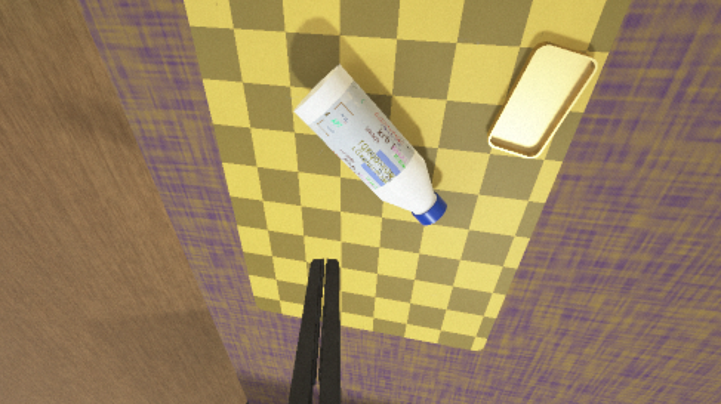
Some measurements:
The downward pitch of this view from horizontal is 51°.
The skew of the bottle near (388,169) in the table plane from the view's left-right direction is 47°.
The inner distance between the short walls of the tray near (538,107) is 8 centimetres.
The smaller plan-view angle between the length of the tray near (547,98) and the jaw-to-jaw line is 76°.
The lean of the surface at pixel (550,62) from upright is 90°.
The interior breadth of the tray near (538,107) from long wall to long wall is 4 centimetres.
